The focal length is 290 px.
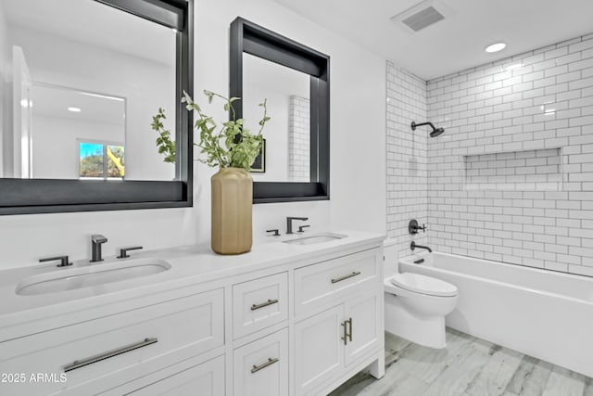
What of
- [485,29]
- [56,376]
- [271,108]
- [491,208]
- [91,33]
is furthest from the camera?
[491,208]

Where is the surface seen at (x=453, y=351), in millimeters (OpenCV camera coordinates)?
(1205, 1180, 2191)

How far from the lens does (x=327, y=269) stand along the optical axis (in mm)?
1482

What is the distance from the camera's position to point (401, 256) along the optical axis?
116 inches

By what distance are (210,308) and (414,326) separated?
1929 millimetres

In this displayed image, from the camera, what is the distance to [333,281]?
1.52m

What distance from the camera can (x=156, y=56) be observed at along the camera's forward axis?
1.44 m

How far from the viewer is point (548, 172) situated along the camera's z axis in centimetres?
258

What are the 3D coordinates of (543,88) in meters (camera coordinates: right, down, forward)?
(2.19, -0.97, 2.53)

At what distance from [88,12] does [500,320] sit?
328 cm

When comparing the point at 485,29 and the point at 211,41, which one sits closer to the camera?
the point at 211,41

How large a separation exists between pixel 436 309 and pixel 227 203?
181 cm

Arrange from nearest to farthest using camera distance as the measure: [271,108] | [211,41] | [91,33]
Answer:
[91,33] < [211,41] < [271,108]

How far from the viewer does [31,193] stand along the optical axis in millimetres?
1135

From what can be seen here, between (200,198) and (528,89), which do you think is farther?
(528,89)

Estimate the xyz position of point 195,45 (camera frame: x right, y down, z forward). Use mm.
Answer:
(-542, -819, 1540)

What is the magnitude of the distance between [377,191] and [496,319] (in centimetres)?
140

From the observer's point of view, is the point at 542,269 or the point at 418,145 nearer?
the point at 542,269

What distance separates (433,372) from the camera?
76.7 inches

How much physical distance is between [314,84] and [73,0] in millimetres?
1423

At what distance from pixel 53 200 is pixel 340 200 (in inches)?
69.9

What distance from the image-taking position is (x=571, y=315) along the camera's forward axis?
1984 millimetres

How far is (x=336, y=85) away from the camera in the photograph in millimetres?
2281
